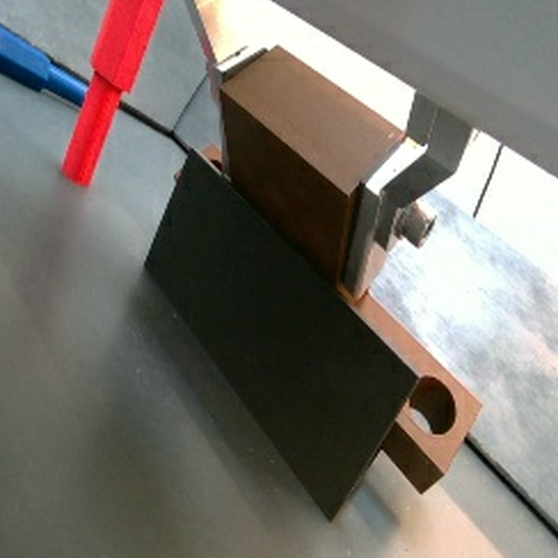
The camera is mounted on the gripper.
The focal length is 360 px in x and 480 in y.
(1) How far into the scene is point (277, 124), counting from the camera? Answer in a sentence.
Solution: The estimated depth of point (277, 124) from the camera is 11.9 centimeters.
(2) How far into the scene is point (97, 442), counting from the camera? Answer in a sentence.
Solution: The estimated depth of point (97, 442) from the camera is 8.7 centimeters.
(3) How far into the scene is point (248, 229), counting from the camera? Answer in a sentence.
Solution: The estimated depth of point (248, 229) from the camera is 14.4 centimeters.
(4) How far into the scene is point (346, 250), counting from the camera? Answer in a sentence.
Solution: The estimated depth of point (346, 250) from the camera is 12.3 centimeters.
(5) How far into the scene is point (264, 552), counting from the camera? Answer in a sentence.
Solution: The estimated depth of point (264, 552) from the camera is 9.4 centimeters.
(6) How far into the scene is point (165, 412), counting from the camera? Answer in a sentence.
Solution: The estimated depth of point (165, 412) from the camera is 10.9 centimeters.
